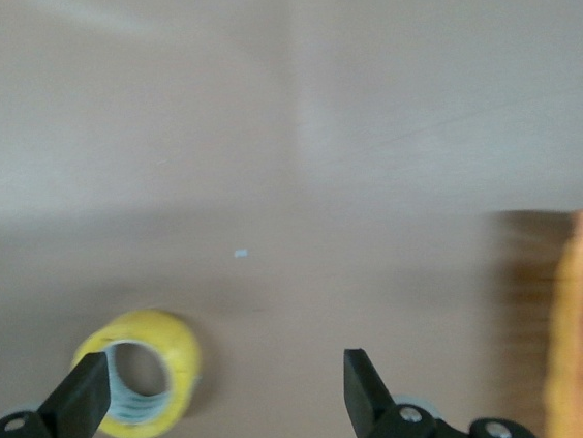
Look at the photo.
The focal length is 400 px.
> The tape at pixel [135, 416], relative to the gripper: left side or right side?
I'd say left.
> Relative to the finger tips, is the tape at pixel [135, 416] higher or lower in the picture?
The tape at pixel [135, 416] is lower in the picture.
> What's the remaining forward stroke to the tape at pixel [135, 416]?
Around 0.187 metres to go.
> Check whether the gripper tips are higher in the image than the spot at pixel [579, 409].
Yes.
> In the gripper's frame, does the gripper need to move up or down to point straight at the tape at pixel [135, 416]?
The gripper should go down.
